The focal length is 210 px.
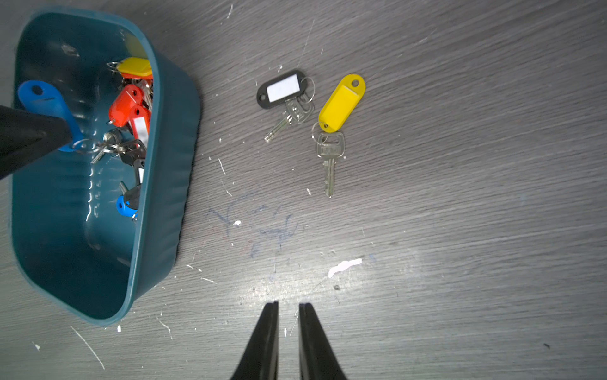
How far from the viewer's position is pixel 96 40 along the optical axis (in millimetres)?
199

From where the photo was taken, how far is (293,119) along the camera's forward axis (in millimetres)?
196

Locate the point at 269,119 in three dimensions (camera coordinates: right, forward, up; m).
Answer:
(-0.025, 0.204, 0.064)

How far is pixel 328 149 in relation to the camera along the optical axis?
190 mm

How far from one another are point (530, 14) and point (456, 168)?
0.342ft

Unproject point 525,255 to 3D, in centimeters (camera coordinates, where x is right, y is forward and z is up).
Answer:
(17.3, 15.9, -4.5)

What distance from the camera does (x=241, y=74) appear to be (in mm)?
207

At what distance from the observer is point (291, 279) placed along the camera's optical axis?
21.4 cm

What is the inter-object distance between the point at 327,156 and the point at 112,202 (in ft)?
0.87

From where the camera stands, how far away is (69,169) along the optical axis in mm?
242

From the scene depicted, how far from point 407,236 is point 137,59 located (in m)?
0.30

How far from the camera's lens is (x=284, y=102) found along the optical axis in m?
0.19

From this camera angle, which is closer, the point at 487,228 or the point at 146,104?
the point at 487,228

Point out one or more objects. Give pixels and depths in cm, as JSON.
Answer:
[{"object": "yellow tag", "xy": [342, 102], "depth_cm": 18.0}, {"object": "blue key tag", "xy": [43, 98], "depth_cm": 19.4}, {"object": "black tag", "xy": [283, 91], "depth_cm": 19.3}]

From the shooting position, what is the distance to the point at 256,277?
0.22 m

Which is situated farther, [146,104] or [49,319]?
[49,319]

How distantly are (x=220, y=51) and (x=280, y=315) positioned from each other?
25.6 centimetres

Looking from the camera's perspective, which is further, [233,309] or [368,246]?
[233,309]
